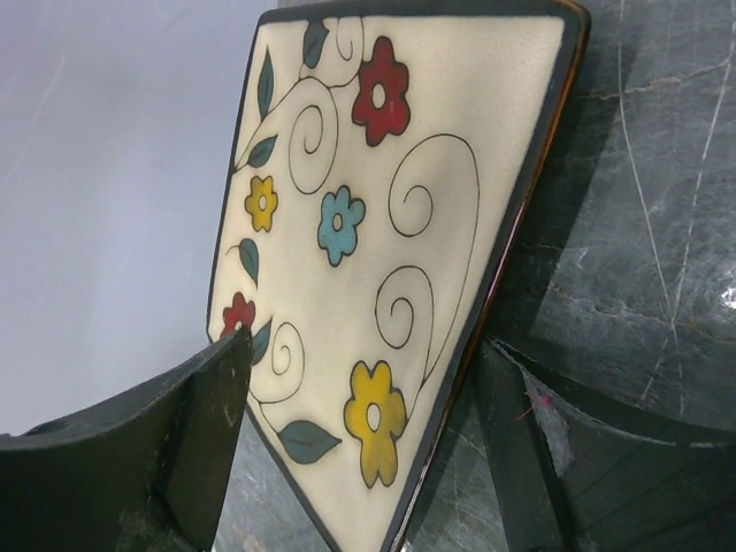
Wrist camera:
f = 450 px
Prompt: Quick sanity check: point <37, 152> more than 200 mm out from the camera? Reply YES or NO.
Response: YES

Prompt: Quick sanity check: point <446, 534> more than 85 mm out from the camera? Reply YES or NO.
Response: YES

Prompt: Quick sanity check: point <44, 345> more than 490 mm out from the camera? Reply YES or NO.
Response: NO

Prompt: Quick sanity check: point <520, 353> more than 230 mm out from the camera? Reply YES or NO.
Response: NO

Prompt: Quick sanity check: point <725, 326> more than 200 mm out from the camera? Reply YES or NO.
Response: NO

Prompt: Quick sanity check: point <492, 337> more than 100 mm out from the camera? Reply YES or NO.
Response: YES

